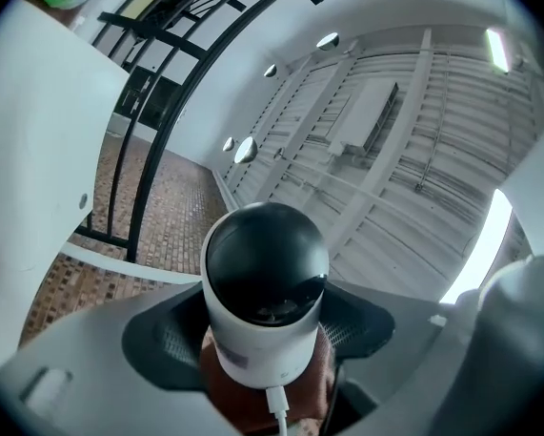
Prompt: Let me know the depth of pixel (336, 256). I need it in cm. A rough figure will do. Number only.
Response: 177

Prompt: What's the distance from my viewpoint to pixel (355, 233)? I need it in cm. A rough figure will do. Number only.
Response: 167

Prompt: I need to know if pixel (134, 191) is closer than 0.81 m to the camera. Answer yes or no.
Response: No.

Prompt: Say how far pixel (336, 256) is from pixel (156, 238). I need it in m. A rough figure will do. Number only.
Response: 2.14

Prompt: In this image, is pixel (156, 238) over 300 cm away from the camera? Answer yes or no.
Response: No.

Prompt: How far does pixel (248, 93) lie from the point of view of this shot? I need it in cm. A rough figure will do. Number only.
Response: 435

